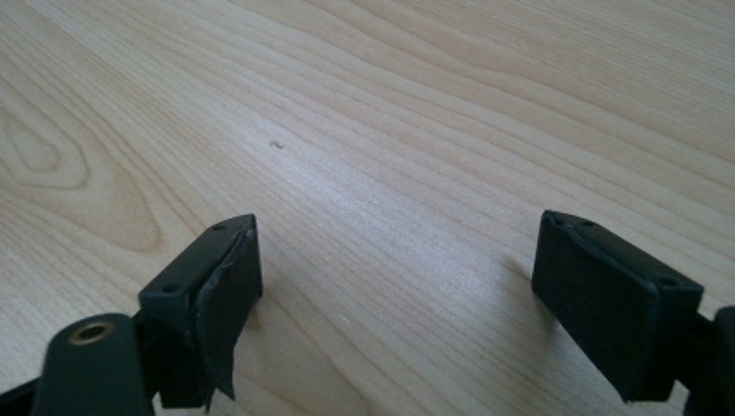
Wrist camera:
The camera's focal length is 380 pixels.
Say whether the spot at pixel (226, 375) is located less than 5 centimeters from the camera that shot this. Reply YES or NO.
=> NO
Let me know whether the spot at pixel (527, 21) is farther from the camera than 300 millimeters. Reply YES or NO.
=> NO
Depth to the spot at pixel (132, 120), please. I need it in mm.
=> About 134 millimeters.
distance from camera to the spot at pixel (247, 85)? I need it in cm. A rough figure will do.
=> The camera is 14 centimeters from the spot at pixel (247, 85).
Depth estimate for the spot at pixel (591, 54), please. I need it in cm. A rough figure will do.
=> Maybe 15 centimeters.
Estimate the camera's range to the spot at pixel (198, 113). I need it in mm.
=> The spot at pixel (198, 113) sits about 135 millimeters away.
